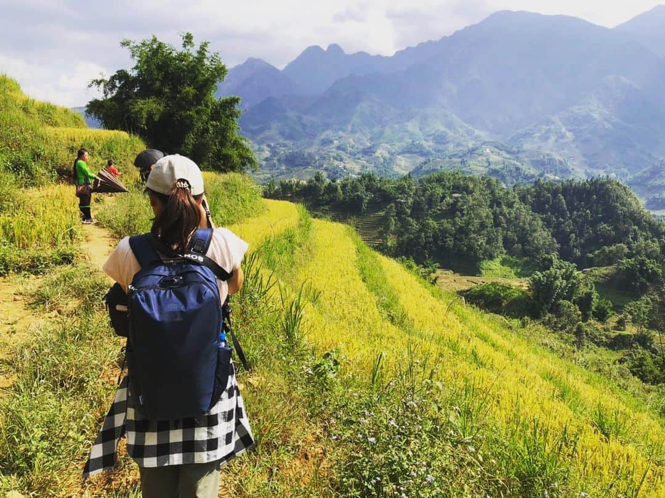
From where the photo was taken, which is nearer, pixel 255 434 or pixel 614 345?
pixel 255 434

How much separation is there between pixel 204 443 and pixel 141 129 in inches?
758

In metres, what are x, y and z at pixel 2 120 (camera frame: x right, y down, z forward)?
(-7.82, -3.03, 8.84)

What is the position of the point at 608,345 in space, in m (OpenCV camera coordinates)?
(27.70, 9.66, 37.56)

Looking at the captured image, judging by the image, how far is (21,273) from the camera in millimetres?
4430

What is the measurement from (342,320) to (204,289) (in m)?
5.37

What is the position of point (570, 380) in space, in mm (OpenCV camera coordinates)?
(4782, 2647, 7508)

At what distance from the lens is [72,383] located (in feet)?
9.20

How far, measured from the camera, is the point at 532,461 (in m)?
2.69

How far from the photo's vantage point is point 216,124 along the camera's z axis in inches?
776

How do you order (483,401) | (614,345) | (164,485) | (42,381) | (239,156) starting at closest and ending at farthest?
(164,485) → (42,381) → (483,401) → (239,156) → (614,345)

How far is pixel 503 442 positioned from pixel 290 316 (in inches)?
97.2

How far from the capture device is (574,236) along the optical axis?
78.4 meters

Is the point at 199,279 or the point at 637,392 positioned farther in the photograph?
the point at 637,392

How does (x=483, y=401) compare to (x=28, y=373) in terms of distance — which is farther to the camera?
(x=483, y=401)

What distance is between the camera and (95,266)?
4746 mm

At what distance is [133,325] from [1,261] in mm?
4409

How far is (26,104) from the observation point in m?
12.0

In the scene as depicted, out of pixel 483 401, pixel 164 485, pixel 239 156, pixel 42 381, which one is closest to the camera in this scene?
pixel 164 485

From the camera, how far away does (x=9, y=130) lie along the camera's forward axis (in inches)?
339

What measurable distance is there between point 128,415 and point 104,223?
20.2ft

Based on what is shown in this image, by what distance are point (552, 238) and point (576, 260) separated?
6.36 m

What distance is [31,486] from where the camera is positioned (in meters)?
2.07
